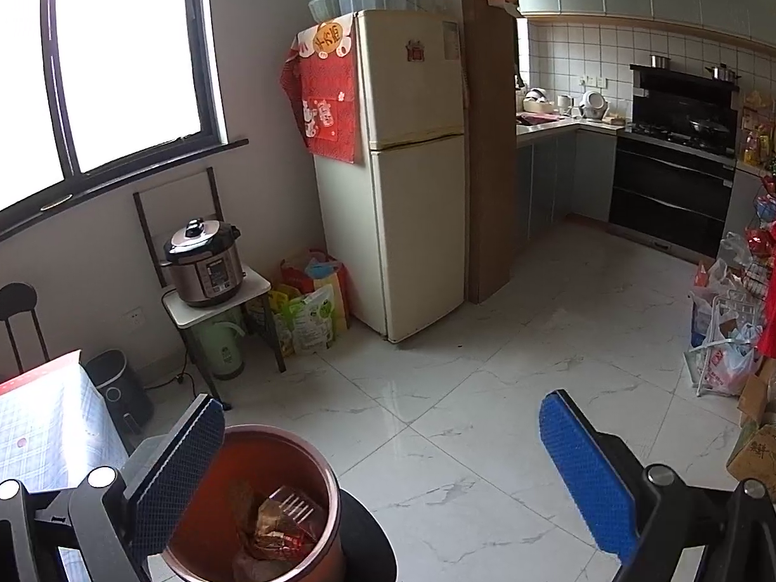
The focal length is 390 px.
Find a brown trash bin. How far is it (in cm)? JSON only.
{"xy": [267, 458], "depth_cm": 51.5}
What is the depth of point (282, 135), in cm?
165.3
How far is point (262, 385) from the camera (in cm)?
156.9
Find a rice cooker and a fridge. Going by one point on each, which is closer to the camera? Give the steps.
Rice cooker: at (203, 269), depth ≈ 123.8 cm
Fridge: at (394, 208), depth ≈ 142.5 cm
Comparison: 123.8 < 142.5
Answer: rice cooker
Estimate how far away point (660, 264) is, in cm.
213.4
